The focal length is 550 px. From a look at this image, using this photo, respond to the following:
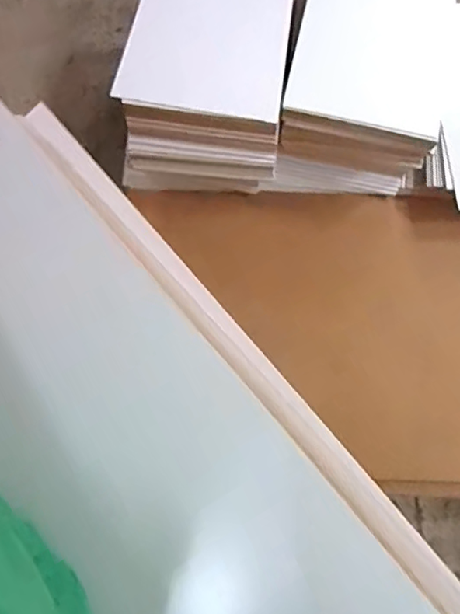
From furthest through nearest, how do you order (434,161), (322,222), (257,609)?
(322,222)
(434,161)
(257,609)

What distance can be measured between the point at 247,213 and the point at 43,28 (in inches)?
39.00

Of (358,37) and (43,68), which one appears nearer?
(358,37)

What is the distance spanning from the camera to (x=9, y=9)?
68.19 inches

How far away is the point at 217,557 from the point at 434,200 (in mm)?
984

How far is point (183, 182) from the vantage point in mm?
1319

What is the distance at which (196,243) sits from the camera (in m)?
1.41

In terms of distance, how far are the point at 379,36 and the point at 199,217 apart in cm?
68.8

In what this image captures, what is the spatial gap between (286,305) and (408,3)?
33.57 inches

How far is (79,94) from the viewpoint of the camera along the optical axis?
167.5 centimetres

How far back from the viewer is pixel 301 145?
1.26m

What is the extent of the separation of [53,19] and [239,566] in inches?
67.76

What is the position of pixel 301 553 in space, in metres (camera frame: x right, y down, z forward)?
(0.086, 0.297, 0.715)

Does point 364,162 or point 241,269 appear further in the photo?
point 241,269

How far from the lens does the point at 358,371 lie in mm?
1385

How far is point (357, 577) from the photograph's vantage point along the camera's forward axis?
670mm

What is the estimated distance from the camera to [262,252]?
1426 millimetres

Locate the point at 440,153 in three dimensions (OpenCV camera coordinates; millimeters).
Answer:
(489, -361, 1244)

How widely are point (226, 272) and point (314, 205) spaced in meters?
0.29

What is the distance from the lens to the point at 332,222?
4.594 feet

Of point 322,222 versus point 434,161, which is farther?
point 322,222

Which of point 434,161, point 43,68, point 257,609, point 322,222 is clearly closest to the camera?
point 257,609

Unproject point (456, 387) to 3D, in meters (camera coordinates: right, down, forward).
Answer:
(0.527, 0.178, 1.317)
